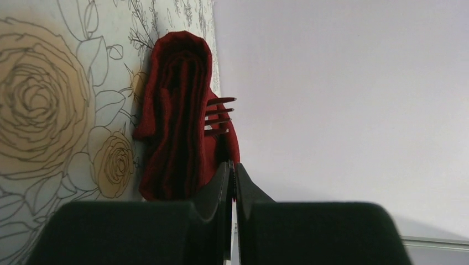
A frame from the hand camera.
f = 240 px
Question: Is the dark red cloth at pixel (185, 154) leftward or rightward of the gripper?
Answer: left

